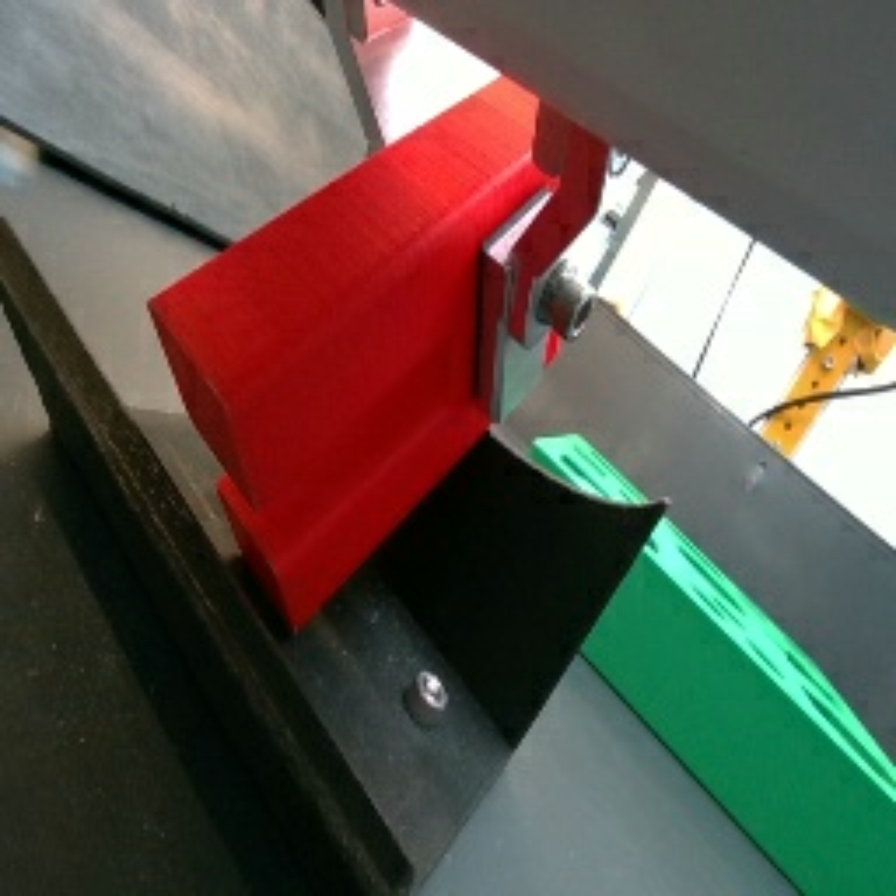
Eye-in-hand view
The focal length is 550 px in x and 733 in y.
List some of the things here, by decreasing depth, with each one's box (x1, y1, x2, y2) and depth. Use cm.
1. green plastic block: [532, 438, 896, 896], 24.1 cm
2. black angled bracket: [0, 220, 665, 892], 12.4 cm

